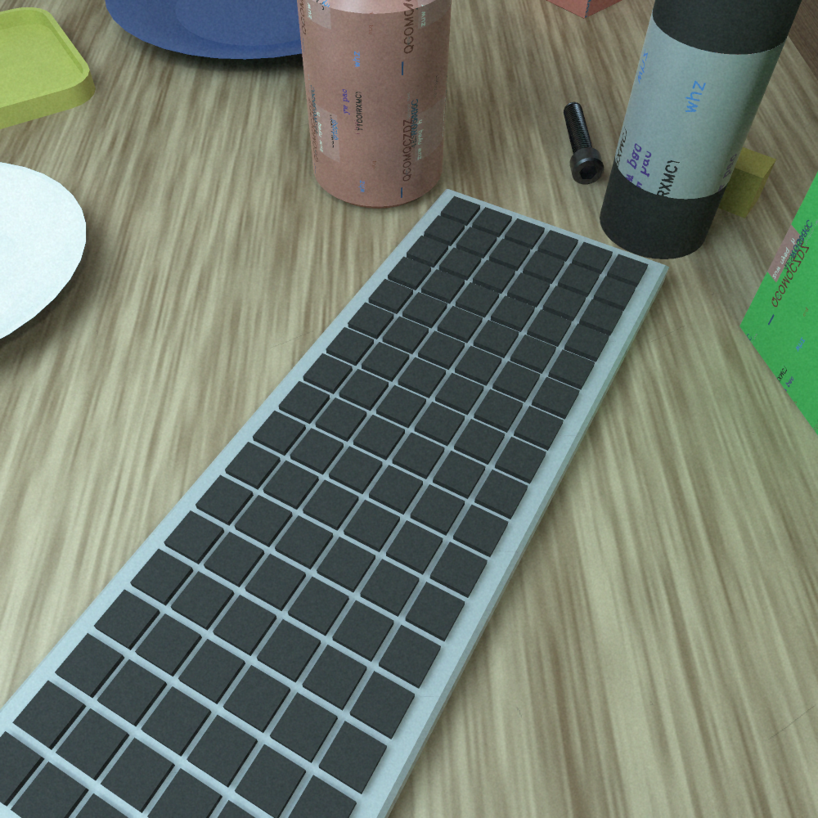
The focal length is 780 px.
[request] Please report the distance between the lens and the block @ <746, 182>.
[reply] 17.0 inches
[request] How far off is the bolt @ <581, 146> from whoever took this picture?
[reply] 18.2 inches
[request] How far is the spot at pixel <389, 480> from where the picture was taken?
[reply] 12.4 inches
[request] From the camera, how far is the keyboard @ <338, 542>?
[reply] 11.7 inches
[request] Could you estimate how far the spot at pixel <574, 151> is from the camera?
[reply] 18.3 inches
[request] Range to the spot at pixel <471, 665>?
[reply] 11.3 inches
